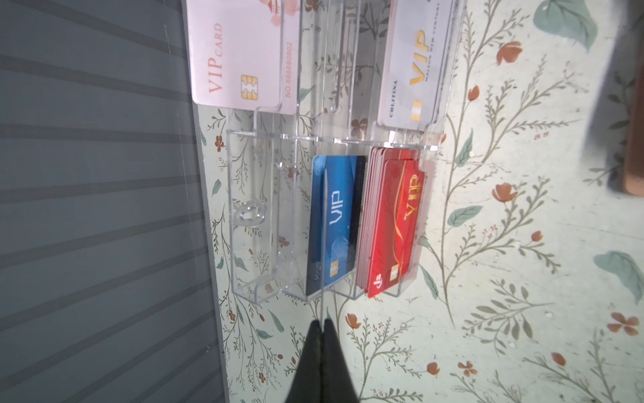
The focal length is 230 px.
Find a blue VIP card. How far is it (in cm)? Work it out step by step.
Pixel: (338, 171)
Opposite edges: (331, 283), (339, 156)
Size in pixels = sqrt((339 - 331)^2 + (283 - 156)^2) = 127 px
True size ≈ 8.4 cm
Distance = focal length * true size / size in pixels = 230 * 8.4 / 127 = 15.2 cm
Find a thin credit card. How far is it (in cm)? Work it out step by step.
Pixel: (238, 77)
Opposite edges: (189, 57), (298, 57)
Size in pixels = 298 - 189 = 109 px
True size ≈ 5.7 cm
Distance = focal length * true size / size in pixels = 230 * 5.7 / 109 = 12.0 cm
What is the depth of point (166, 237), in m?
0.334
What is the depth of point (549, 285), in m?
0.141
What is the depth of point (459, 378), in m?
0.179
